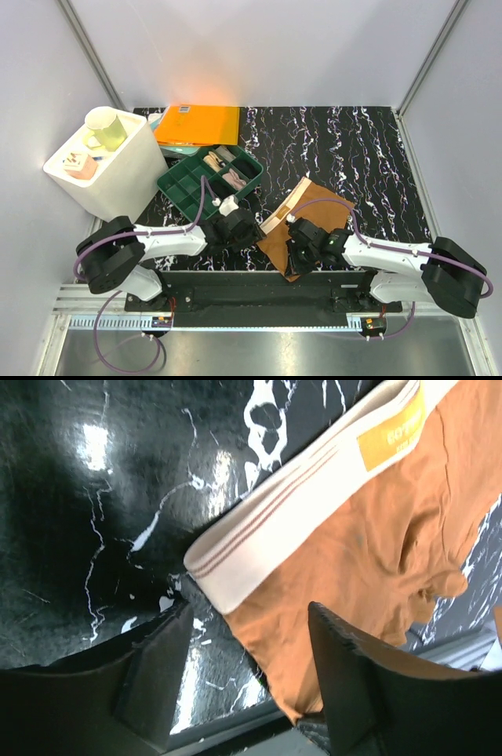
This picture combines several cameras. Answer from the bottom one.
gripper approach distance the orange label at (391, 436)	8 cm
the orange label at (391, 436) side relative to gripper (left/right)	right
